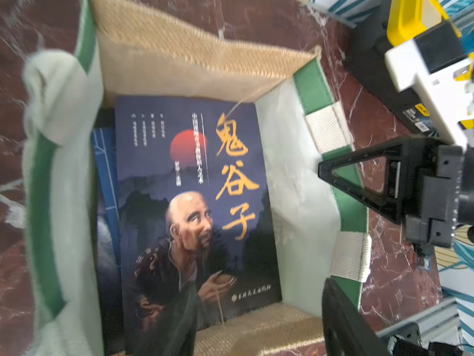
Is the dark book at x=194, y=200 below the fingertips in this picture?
No

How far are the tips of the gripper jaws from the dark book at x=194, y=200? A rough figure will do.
Approximately 6 in

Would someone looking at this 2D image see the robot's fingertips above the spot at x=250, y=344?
Yes

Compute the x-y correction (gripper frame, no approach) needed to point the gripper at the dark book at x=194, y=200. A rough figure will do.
Left 3 in, down 2 in

